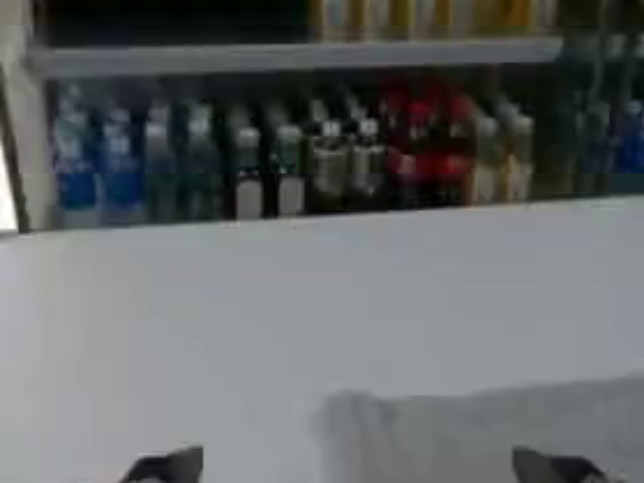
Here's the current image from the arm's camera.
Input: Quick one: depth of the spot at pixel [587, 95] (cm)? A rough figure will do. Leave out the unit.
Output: 130
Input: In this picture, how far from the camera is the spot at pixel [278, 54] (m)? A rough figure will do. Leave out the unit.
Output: 1.22
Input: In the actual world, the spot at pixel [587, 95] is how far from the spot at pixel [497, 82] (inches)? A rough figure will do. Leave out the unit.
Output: 10
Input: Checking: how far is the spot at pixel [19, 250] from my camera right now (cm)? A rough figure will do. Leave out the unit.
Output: 50
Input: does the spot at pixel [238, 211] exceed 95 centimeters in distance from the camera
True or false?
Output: True.
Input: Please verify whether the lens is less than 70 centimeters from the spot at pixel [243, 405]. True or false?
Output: True.
